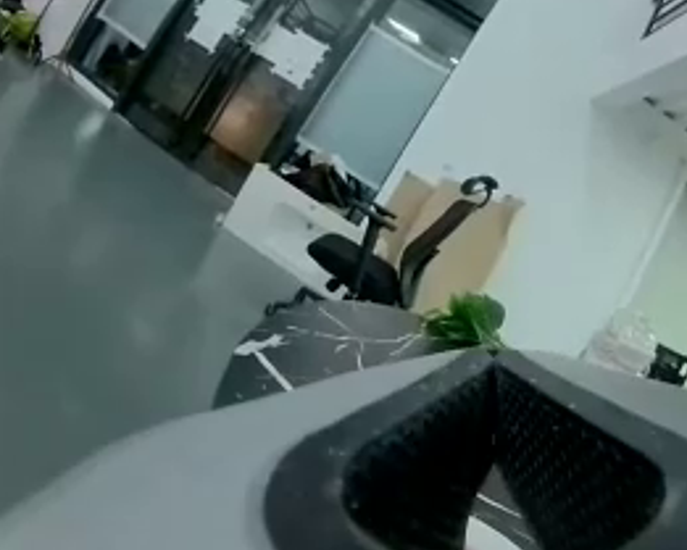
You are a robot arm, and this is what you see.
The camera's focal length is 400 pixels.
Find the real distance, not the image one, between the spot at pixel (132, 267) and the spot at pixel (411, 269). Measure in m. 1.33
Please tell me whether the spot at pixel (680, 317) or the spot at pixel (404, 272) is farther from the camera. spot at pixel (680, 317)
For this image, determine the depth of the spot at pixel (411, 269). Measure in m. 2.13
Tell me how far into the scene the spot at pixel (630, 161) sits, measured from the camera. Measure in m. 2.70
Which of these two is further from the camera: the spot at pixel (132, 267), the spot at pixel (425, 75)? spot at pixel (425, 75)
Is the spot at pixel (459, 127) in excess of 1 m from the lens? yes
